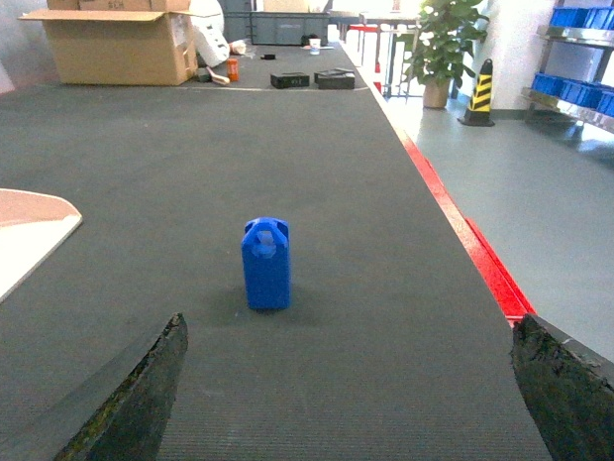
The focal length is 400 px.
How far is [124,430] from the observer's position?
7.1cm

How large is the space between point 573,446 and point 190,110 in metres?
1.223

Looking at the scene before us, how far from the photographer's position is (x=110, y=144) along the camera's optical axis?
895mm

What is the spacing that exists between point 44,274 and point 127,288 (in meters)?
0.113

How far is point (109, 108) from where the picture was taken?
3.904 ft

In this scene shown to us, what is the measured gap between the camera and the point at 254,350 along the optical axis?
14.35 inches

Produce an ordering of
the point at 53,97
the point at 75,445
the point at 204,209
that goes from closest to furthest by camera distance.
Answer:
the point at 75,445 < the point at 204,209 < the point at 53,97

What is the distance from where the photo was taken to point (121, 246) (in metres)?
0.521

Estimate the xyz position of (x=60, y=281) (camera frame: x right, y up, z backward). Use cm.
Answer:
(-28.4, -5.9, -45.6)

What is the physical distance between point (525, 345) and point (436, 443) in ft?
0.798

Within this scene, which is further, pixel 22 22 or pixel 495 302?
pixel 22 22

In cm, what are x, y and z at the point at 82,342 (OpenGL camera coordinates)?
(-21.3, -10.7, -37.4)

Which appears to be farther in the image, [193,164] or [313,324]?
[193,164]

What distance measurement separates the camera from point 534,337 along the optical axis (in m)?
0.086

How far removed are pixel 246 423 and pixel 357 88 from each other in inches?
53.41

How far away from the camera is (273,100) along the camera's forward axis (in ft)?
4.250

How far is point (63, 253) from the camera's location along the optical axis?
0.506 meters

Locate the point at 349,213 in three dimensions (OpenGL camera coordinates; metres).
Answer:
(0.065, 0.026, -0.609)

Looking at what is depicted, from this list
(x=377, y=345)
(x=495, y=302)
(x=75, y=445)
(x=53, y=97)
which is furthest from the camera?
(x=53, y=97)

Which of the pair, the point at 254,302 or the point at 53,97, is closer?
the point at 254,302

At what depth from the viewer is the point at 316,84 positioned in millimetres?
1543

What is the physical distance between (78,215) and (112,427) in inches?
23.23

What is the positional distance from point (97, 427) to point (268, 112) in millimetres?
1150
